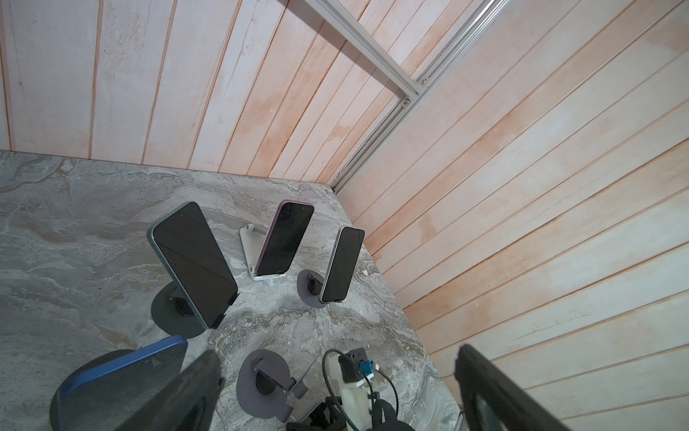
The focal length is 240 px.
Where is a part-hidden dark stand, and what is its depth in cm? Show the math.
Position in the image: (266, 383)
Edge pixels: (237, 378), (306, 393)
Apparent span = sqrt((306 - 237)**2 + (393 - 378)**2) = 71 px
Actual span ~ 10.0 cm
Depth = focal length * actual span / apparent span = 240 * 10.0 / 71 = 33.8 cm
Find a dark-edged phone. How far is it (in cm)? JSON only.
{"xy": [180, 235], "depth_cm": 27.6}
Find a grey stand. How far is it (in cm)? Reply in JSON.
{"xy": [309, 298], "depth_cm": 50.7}
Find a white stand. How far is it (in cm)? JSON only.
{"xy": [252, 235], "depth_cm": 49.3}
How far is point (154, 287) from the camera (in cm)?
34.4
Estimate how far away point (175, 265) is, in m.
0.268
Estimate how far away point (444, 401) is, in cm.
58.9
